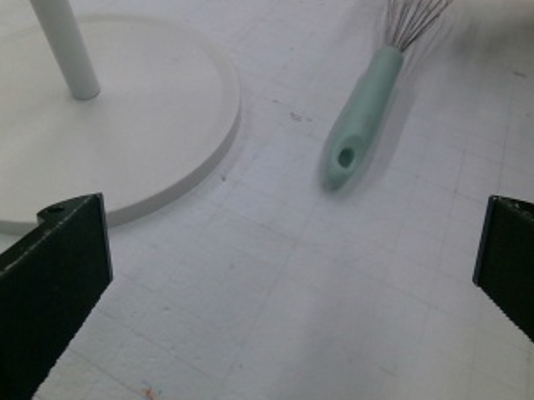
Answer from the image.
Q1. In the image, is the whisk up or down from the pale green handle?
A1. up

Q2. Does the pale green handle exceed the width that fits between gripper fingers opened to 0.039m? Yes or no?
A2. no

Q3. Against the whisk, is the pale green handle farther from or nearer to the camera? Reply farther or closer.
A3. closer

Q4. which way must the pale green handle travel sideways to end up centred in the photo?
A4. left

